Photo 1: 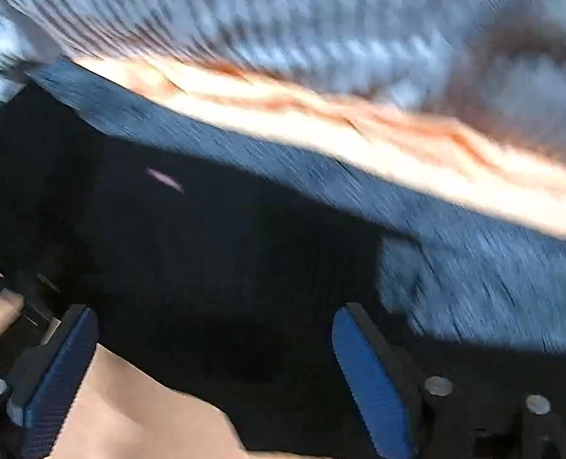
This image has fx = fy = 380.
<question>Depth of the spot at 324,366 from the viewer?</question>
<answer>26.2 cm</answer>
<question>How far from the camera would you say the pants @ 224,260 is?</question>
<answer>29.4 cm</answer>
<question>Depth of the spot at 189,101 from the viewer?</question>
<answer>31.6 cm</answer>
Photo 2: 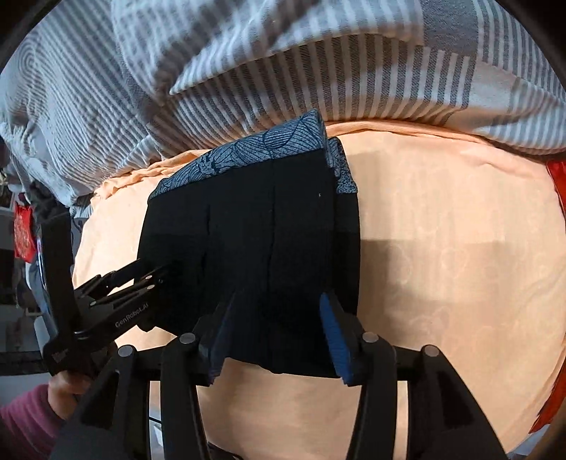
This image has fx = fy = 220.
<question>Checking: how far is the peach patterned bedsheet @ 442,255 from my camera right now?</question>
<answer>15.5 cm</answer>
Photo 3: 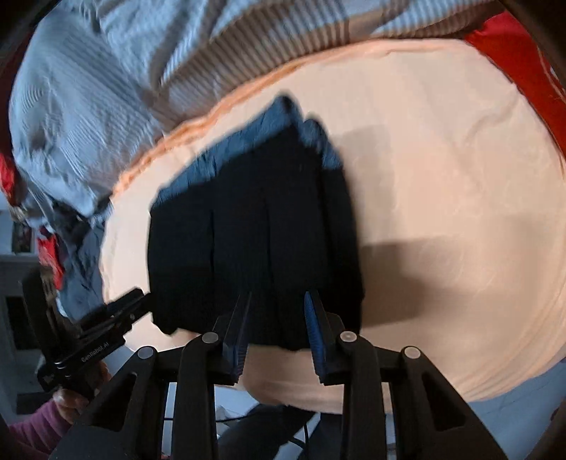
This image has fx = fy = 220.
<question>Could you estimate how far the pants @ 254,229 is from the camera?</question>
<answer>17.5 cm</answer>
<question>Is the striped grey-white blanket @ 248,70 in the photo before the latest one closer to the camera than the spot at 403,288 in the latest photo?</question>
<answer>yes</answer>
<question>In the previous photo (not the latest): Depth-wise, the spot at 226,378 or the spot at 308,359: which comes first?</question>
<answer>the spot at 308,359</answer>
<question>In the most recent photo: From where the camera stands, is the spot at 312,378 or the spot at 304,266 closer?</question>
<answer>the spot at 304,266</answer>
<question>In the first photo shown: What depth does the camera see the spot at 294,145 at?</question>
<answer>30.0 cm</answer>
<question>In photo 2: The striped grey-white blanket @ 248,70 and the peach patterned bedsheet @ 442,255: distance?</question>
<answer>24.5 cm</answer>
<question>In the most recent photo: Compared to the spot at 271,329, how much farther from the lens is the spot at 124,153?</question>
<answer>26.2 cm</answer>
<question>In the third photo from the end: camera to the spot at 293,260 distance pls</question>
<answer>28.6 cm</answer>
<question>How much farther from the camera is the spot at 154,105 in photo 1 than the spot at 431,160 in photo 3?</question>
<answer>14.2 cm</answer>
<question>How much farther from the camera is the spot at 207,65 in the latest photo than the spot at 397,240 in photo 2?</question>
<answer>9.0 cm</answer>
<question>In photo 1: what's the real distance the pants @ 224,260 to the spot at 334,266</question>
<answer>8.5 cm</answer>
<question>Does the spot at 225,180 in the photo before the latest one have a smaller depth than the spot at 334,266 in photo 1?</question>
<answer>yes</answer>
